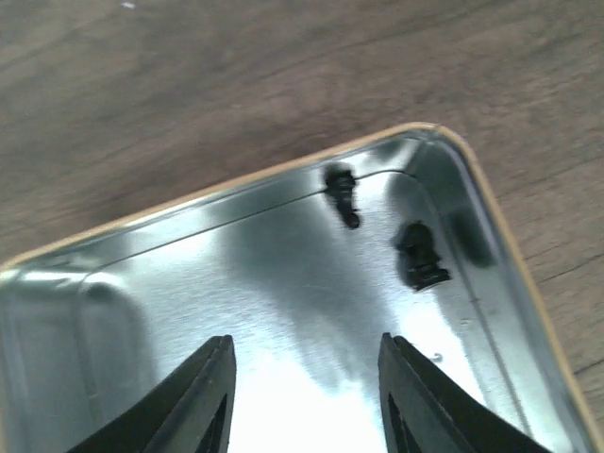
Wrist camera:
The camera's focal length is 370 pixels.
Checking: how far is the surface at (x=139, y=200) from my camera right now?
a) 28.9 cm
b) 19.1 cm

b

Guess how far the surface at (x=159, y=180) is from the lens.
a) 19.2 cm
b) 11.4 cm
c) 32.5 cm

a

Need depth of the surface at (x=327, y=190) from the camera.
a) 3.9 cm
b) 36.3 cm
c) 17.2 cm
d) 8.2 cm

c

